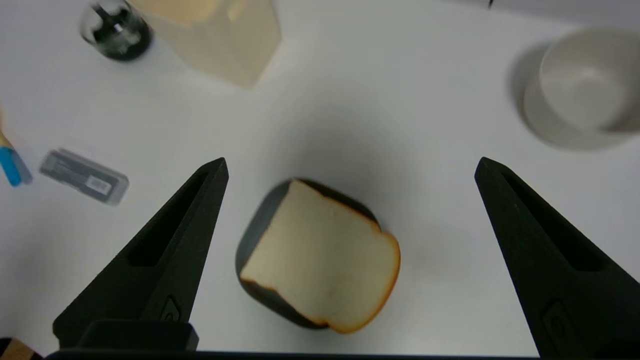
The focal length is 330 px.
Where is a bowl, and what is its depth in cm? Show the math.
Location: (580, 85)
Edges: (579, 29), (579, 149)
Apparent size = 149 - 29 = 120 px
Real size: about 11.7 cm
Distance = focal length * real size / apparent size = 330 * 11.7 / 120 = 32.2 cm
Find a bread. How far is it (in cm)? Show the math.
Location: (320, 260)
Edges: (267, 228), (387, 296)
Apparent size = sqrt((387 - 267)^2 + (296 - 228)^2) = 138 px
Real size: about 12.8 cm
Distance = focal length * real size / apparent size = 330 * 12.8 / 138 = 30.6 cm
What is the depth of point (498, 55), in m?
0.38
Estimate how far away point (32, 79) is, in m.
0.47
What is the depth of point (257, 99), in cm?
41.2
